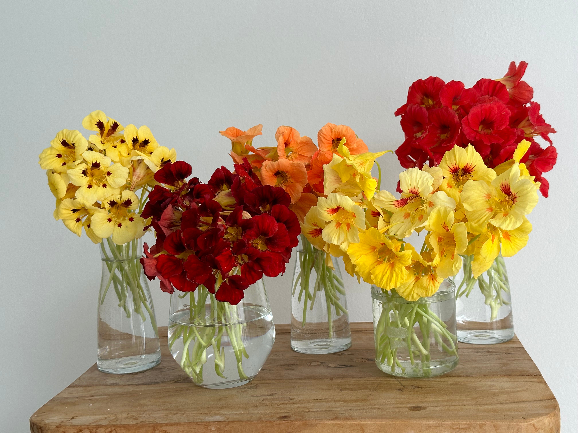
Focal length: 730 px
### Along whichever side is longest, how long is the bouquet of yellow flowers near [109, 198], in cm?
Around 21.8 centimeters

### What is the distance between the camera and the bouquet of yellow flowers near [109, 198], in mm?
Around 639 millimeters

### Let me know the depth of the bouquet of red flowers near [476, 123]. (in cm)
Around 62.7 centimeters

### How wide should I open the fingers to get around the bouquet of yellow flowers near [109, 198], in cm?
Around 11.5 centimeters

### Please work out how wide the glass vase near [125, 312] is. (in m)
Around 0.050 meters

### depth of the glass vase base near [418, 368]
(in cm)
Around 62.1 centimeters

